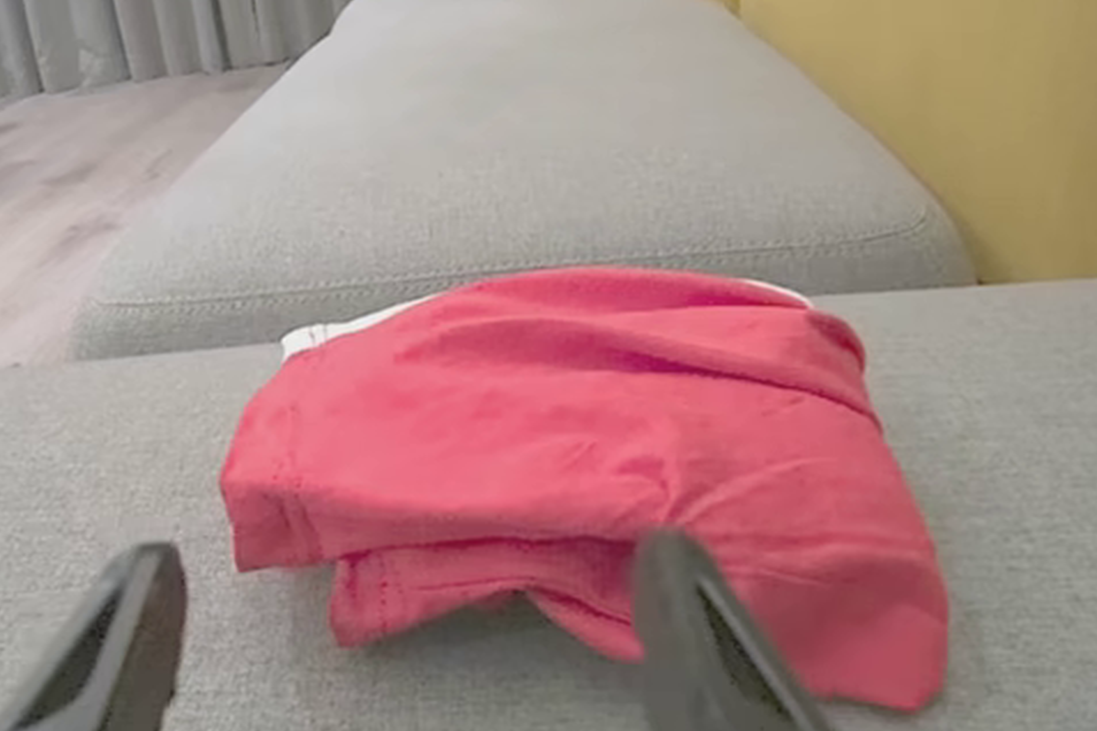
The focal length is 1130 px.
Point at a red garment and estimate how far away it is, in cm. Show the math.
Pixel: (580, 408)
Edge pixels: (239, 427), (913, 505)
Size in pixels = sqrt((913 - 239)^2 + (505 - 427)^2) = 678 px
Actual size: about 15.3 cm
Depth = focal length * actual size / size in pixels = 1130 * 15.3 / 678 = 25.5 cm
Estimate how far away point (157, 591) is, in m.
0.102
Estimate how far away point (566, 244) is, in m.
0.660
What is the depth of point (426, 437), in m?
0.259
